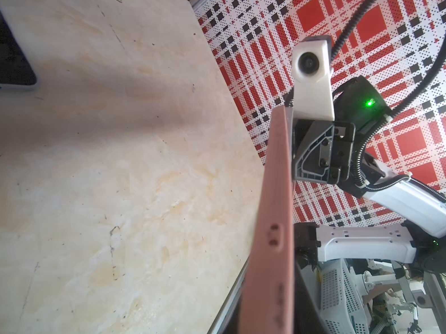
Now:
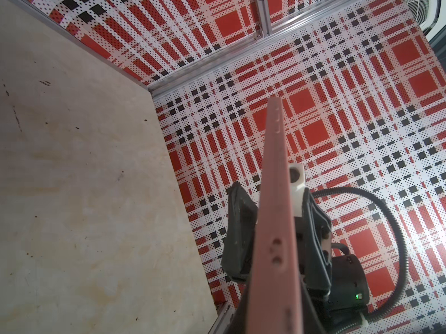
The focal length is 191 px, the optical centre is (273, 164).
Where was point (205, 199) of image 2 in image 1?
[256, 111]
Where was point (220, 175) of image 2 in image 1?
[267, 87]
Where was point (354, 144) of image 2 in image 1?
[416, 33]
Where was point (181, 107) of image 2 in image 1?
[221, 15]
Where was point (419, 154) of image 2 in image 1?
out of view
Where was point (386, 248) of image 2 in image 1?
[434, 145]
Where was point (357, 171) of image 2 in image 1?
[415, 67]
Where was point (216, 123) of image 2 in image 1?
[258, 29]
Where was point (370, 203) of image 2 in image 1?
[425, 101]
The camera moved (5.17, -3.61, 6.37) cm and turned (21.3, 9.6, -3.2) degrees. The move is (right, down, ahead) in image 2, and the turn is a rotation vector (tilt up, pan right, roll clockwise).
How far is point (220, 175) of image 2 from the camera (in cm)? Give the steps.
Same point in image 1: (267, 87)
Lens distortion: small
Without the rotation = (267, 87) rotated by (-21.3, -9.6, 3.2) degrees = (238, 160)
Shift in x = 238 - 220 = 18 px
Pixels from centre = 238 - 273 = -35 px
Depth = (focal length * move right - pixels from centre * move ahead) / shift = (191 * 5.17 - (-35) * 6.37) / 18 = (987.47 - (-222.95)) / 18 = 1210.42 / 18 = 67.2 cm
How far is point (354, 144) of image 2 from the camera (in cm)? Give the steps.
Same point in image 1: (416, 33)
Lens distortion: small, but non-square pixels can throw off triangulation
Estimated depth ~ 62.2 cm
